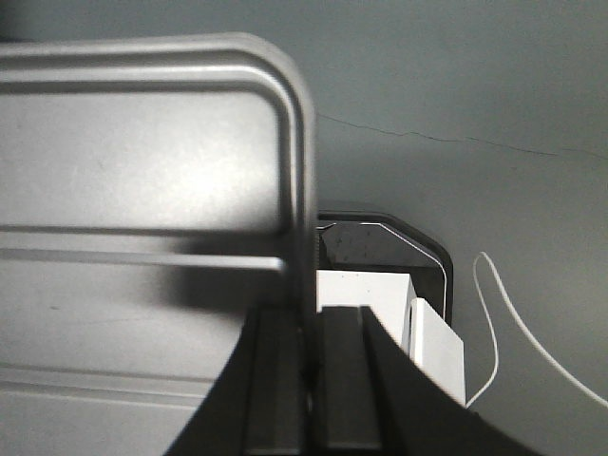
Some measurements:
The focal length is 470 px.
(1) For the log: distance between the point at column 243, row 437 and the tray seen at column 134, row 238?
A. 0.183m B. 0.114m C. 0.071m
Solution: C. 0.071m
(2) Taking the point at column 97, row 227 as the closer one, how much farther is the point at column 154, row 426?
A. 0.072m B. 0.033m
Solution: B. 0.033m
(3) Does the point at column 40, row 288 fall at a range of less than 0.09m from the camera?
A. No B. Yes
Solution: A. No
(4) What's the range from the camera to the tray seen at column 134, row 238?
A. 0.127m B. 0.248m C. 0.484m
Solution: A. 0.127m
(5) Estimate the distance that separates the point at column 154, row 426 and the point at column 567, row 230.
A. 0.999m B. 1.525m C. 2.327m
Solution: A. 0.999m
(6) Distance of the point at column 101, row 272 from the lens?
A. 0.133m B. 0.077m
Solution: A. 0.133m
(7) I'm trying to tell which is farther from the camera, the point at column 243, row 437 or the point at column 551, row 232.
A. the point at column 551, row 232 B. the point at column 243, row 437
Solution: A. the point at column 551, row 232
(8) Give me the range from the camera to the point at column 567, row 230.
A. 2.093m B. 0.447m C. 4.531m D. 0.967m
Solution: D. 0.967m
